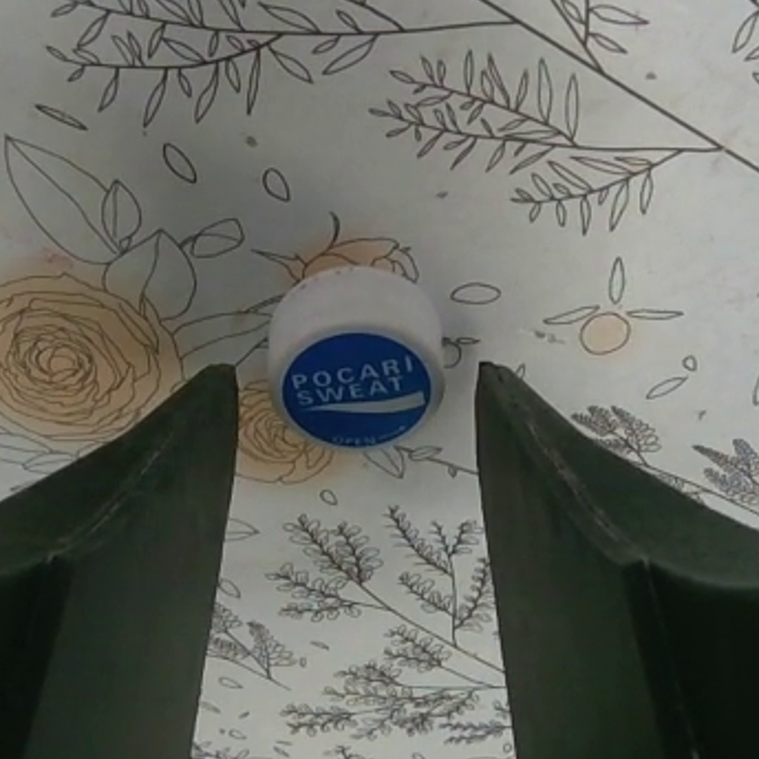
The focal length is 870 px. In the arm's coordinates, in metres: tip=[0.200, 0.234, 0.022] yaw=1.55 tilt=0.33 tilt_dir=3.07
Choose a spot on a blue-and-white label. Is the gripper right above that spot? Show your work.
Blue-and-white label: pixel (356, 389)
Spot straight below the gripper: (356, 383)
Gap right in the image ≈ 0.000 m
Gap up in the image ≈ 0.010 m
Image right, in the arm's axes = (cos(yaw), sin(yaw)) = (cos(1.55), sin(1.55)) = (0.021, 1.000)
Image up, in the arm's axes = (-sin(yaw), cos(yaw)) = (-1.000, 0.021)
Move = gap right × image right + gap up × image up = 0.000 × (0.021, 1.000) + 0.010 × (-1.000, 0.021) = (-0.010, 0.000) m
Target = tip + move = (0.200, 0.234) + (-0.010, 0.000) = (0.190, 0.234) m
Length of the move = √((-0.010)² + 0.000²) = 0.010 m
Lined up (within 0.02 m)? 0.010 < 0.02, so yes
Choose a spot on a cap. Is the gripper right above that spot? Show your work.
Cap: pixel (356, 329)
Spot straight below the gripper: (356, 383)
Gap right in the image ≈ 0.000 m
Gap up in the image ≈ 0.020 m
Image right, in the arm's axes = (cos(yaw), sin(yaw)) = (cos(1.55), sin(1.55)) = (0.021, 1.000)
Image up, in the arm's axes = (-sin(yaw), cos(yaw)) = (-1.000, 0.021)
Move = gap right × image right + gap up × image up = 0.000 × (0.021, 1.000) + 0.020 × (-1.000, 0.021) = (-0.020, 0.000) m
Target = tip + move = (0.200, 0.234) + (-0.020, 0.000) = (0.180, 0.234) m
Length of the move = √((-0.020)² + 0.000²) = 0.02000 m
Lined up (within 0.02 m)? 0.02000 ≥ 0.02, so no
